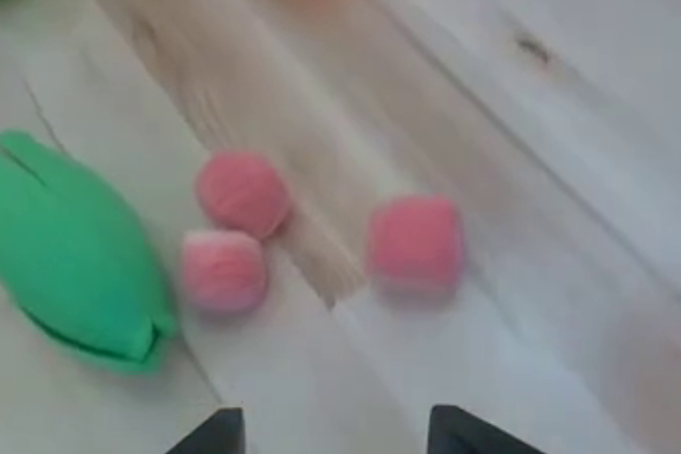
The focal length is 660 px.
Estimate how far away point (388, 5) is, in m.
0.228
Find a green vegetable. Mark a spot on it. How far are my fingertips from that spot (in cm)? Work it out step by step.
Where the fingertips would meet: at (340, 431), depth ≈ 10.9 cm
Green vegetable: at (67, 254), depth ≈ 19.5 cm
Ahead = object depth - fingertip depth = 19.5 - 10.9 = 8.6 cm
Right of the fingertips ≈ -7.2 cm
Down from the fingertips ≈ -3.8 cm
Total distance = √(ahead² + right² + down²) = √(8.6² + (-7.2)² + (-3.8)²) = 11.8 cm
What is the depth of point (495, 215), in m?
0.199
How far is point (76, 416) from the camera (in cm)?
22.5
